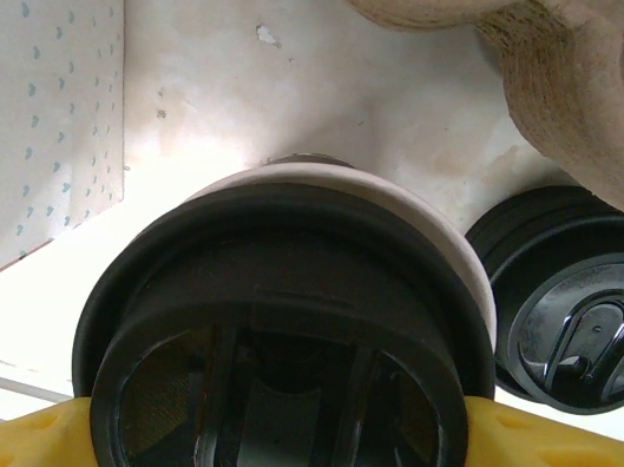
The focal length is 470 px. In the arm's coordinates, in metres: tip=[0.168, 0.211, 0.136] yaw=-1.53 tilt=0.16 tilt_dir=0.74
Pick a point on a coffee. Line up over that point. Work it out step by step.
Coffee: pixel (286, 396)
Where the gripper would land: (277, 423)
Offset right in the picture ≈ 0.002 m
Offset up in the picture ≈ 0.014 m
Picture right, in the arm's axes = (cos(yaw), sin(yaw)) = (cos(-1.53), sin(-1.53)) = (0.041, -0.999)
Picture up, in the arm's axes = (-sin(yaw), cos(yaw)) = (0.999, 0.041)
Move = offset right · picture right + offset up · picture up = 0.002 · (0.041, -0.999) + 0.014 · (0.999, 0.041) = (0.014, -0.001) m
Target = tip + move = (0.168, 0.211) + (0.014, -0.001) = (0.182, 0.210) m
Distance to move = √(0.014² + (-0.001)²) = 0.014 m
Lined up before moving (within 0.02 m)? 0.014 < 0.02, so yes
